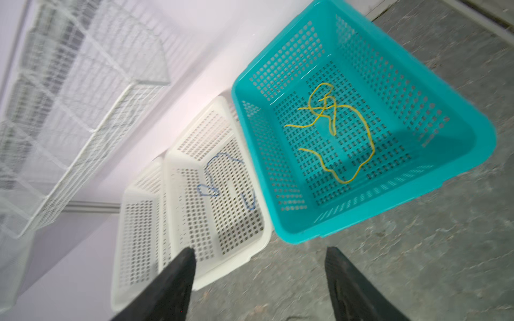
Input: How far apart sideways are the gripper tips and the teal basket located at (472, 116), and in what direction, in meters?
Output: Roughly 0.216 m right for the teal basket located at (472, 116).
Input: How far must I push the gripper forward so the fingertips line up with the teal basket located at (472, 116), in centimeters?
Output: Estimated 11.3 cm.
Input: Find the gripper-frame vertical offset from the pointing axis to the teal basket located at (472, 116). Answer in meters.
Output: For the arm to point straight at the teal basket located at (472, 116), its up/down shift in the end effector's frame is 0.038 m up.
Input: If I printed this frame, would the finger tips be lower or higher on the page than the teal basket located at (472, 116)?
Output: The finger tips are lower in the frame.
